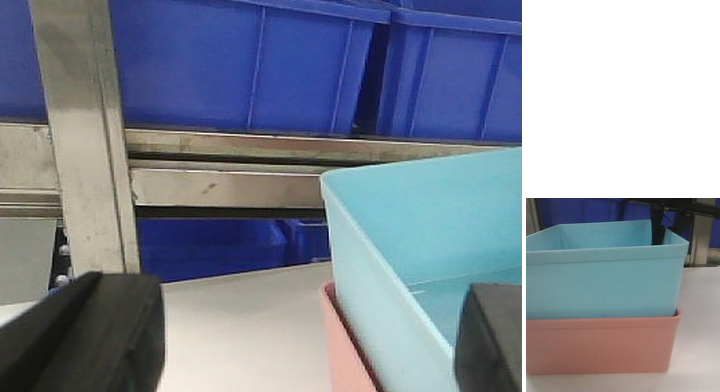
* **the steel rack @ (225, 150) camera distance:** 71.0 centimetres
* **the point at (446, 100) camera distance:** 76.5 centimetres
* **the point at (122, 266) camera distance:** 63.9 centimetres
